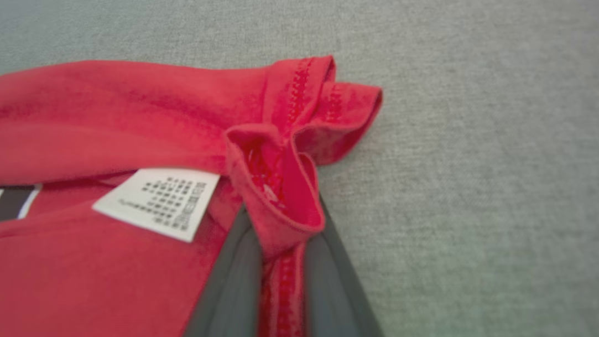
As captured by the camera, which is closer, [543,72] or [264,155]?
[264,155]

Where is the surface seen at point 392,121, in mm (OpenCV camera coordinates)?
(35, -18, 104)

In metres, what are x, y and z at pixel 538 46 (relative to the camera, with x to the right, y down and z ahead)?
(0.104, -0.053, 0.116)

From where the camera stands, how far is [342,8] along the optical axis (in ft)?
0.47

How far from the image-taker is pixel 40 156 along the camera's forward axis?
9.9 cm

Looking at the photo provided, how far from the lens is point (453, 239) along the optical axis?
0.271 ft

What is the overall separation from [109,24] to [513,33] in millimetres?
227

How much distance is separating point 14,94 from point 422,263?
0.17 metres

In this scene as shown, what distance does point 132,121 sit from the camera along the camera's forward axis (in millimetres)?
107

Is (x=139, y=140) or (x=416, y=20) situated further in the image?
(x=416, y=20)

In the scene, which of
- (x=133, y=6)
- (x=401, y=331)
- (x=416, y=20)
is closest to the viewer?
(x=401, y=331)

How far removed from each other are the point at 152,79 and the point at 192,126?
0.03 meters

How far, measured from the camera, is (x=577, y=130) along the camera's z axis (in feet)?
0.31

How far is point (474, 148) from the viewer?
0.10 metres

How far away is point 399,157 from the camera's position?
0.317ft

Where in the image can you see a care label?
[157, 202]

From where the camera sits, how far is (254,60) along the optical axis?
0.13 metres
